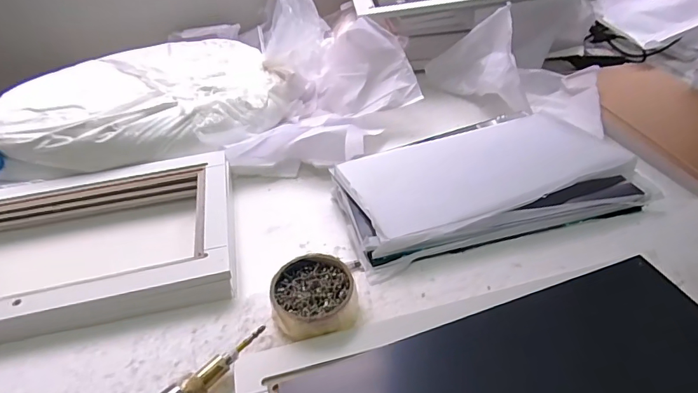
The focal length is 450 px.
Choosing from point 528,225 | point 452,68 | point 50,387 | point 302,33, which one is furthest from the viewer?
point 452,68

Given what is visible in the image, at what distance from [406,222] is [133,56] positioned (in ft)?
2.404

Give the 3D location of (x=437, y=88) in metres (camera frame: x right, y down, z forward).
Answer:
(0.183, -0.223, 0.923)

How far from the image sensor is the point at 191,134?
68.9 cm

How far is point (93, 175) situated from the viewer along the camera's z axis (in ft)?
2.118

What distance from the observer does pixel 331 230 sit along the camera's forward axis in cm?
58.9

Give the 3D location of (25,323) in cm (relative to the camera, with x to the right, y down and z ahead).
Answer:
(-33.0, 12.9, 45.4)

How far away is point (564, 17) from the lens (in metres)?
0.916

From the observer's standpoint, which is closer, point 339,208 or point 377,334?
point 377,334

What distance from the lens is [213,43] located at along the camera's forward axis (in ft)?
3.076

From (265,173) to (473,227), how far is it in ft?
1.118

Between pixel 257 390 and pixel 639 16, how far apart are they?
44.72 inches

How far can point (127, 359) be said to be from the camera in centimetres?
43.2

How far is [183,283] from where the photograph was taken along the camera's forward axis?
47.7cm

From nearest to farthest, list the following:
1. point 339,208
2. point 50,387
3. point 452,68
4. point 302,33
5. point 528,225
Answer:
1. point 50,387
2. point 528,225
3. point 339,208
4. point 302,33
5. point 452,68

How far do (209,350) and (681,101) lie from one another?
915 mm

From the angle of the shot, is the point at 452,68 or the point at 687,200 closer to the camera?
the point at 687,200

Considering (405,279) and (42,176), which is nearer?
(405,279)

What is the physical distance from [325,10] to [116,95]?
0.644 metres

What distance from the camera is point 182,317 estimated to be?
46.7 centimetres

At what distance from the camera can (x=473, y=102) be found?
0.881m

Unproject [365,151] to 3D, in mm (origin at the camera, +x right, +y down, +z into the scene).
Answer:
(28, -77, 757)

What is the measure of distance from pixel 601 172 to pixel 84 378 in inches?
24.80
